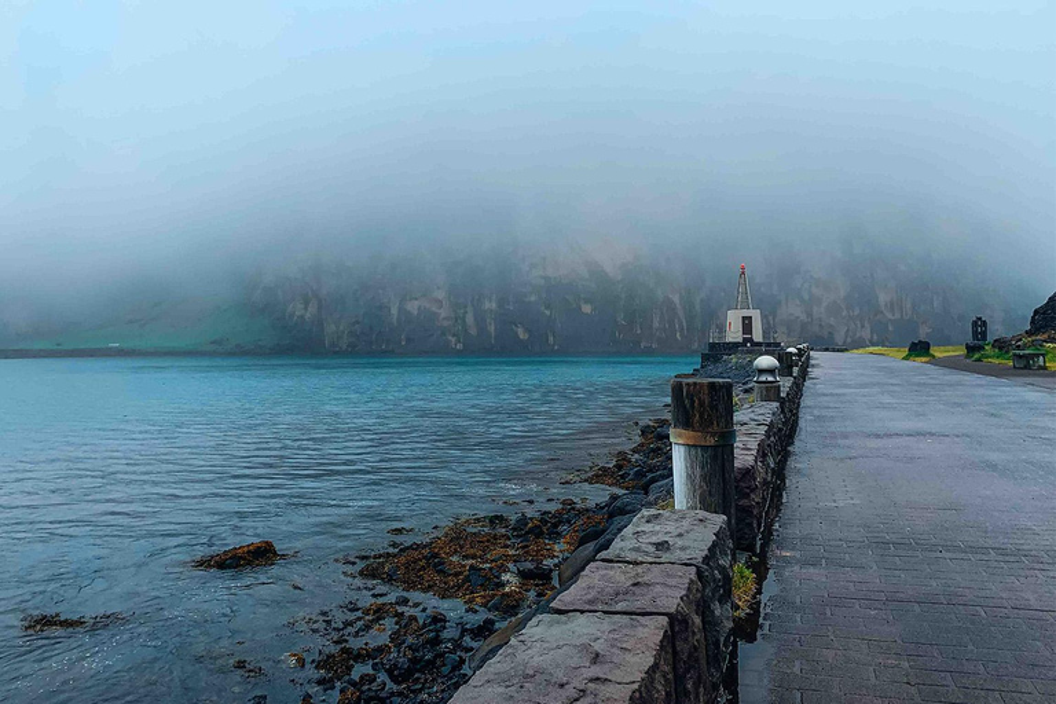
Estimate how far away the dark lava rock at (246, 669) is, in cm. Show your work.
Edges: (233, 660), (264, 675)
True span ~ 37.8 cm
Span in the image = sqrt((264 - 233)**2 + (675 - 660)**2) = 34 px
Focal length ~ 720 px
Depth = focal length * true span / span in the image = 720 * 37.8 / 34 = 800.5 cm
